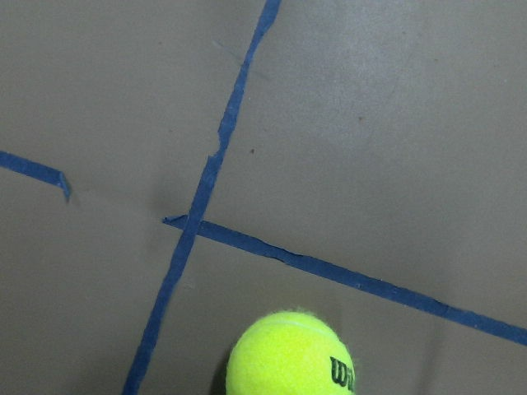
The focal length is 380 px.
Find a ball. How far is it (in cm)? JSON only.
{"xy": [288, 354], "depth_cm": 18.4}
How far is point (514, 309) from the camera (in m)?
0.24
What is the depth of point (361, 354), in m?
0.24
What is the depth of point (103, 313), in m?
0.24
